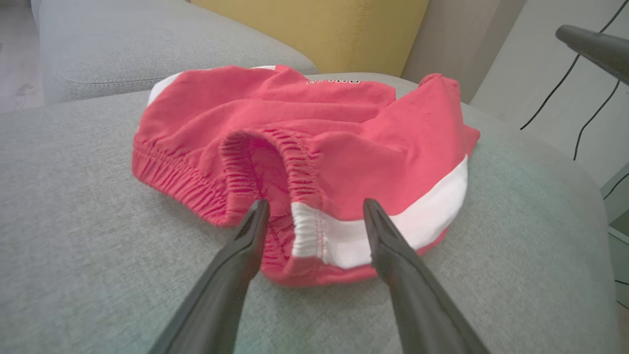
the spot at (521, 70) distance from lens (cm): 79
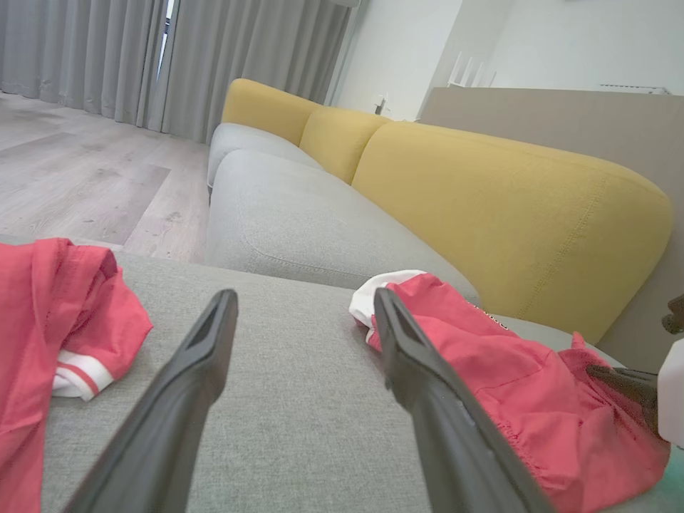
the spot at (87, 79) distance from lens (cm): 273
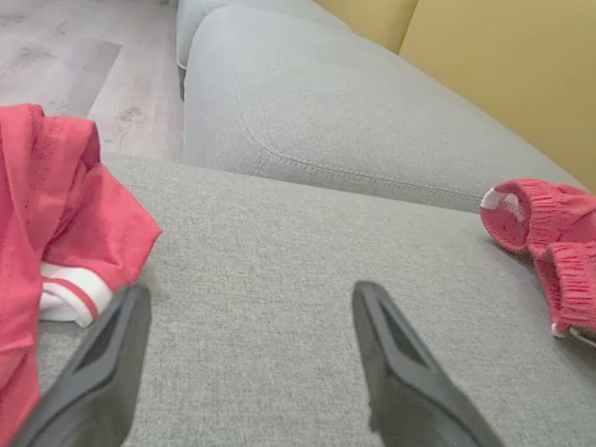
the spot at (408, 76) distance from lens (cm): 110
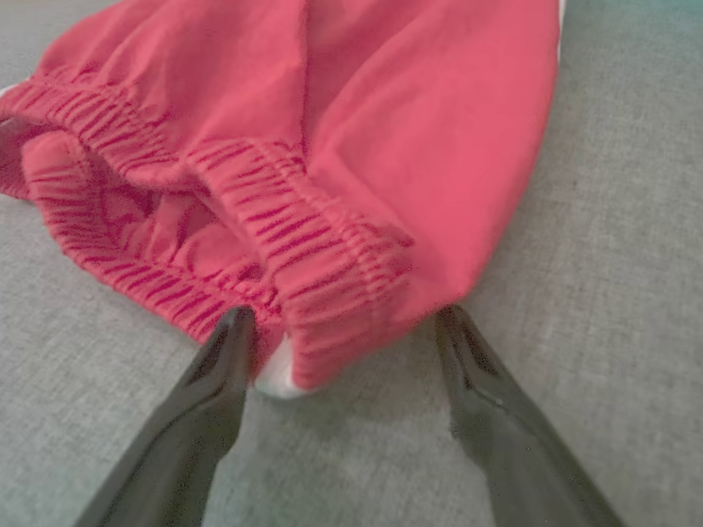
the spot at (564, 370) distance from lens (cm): 10
